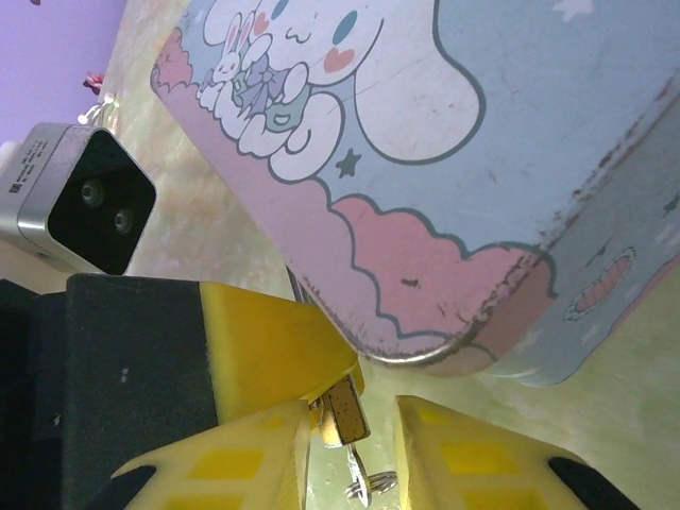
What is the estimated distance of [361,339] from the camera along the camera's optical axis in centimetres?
6.5

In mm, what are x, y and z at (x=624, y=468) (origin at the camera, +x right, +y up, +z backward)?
(72, -54, -105)

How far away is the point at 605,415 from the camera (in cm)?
11.0

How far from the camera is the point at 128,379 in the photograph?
8.6 cm

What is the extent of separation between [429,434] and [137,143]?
17.82 inches

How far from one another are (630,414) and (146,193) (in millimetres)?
172

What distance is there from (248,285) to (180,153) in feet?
0.57

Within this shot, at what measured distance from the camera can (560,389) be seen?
4.67 inches

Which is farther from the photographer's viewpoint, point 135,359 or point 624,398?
point 624,398

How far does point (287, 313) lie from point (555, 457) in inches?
2.43

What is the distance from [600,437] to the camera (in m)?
0.11

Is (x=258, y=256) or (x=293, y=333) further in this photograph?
(x=258, y=256)

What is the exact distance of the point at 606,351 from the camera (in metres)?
0.11

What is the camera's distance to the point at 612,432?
0.355 ft

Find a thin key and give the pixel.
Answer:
(354, 468)

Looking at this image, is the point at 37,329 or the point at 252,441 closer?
the point at 252,441

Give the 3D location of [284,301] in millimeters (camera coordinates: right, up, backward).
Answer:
(-14, -11, -102)

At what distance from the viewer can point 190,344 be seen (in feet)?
0.29
